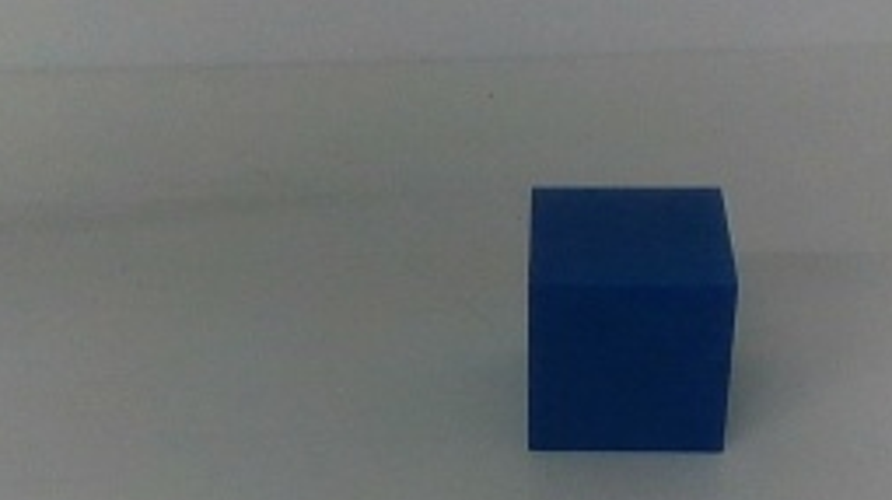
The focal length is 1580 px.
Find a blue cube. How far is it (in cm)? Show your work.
Location: (631, 263)
Opposite edges: (633, 190), (633, 449)
Apparent span = 449 - 190 = 259 px
Actual span ~ 6.5 cm
Depth = focal length * actual span / apparent span = 1580 * 6.5 / 259 = 39.7 cm
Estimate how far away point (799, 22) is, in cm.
60.3
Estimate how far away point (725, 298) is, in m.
0.364
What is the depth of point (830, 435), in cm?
39.7
